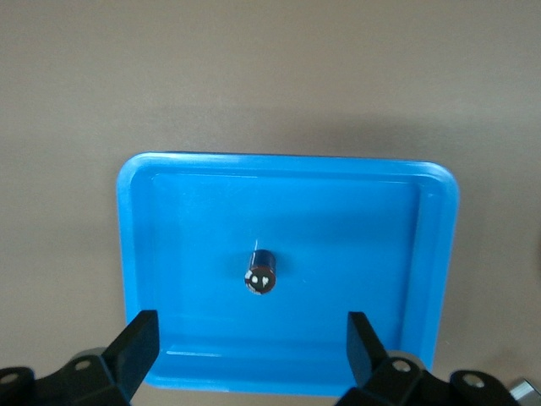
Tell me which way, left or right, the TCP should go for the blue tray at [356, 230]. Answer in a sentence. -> The side of the gripper that the blue tray at [356, 230] is on is the right.
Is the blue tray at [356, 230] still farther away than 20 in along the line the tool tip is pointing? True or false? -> false
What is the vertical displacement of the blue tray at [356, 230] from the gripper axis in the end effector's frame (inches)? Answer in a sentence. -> To line the gripper up with the blue tray at [356, 230] in its own frame, it must move 0.8 in up.
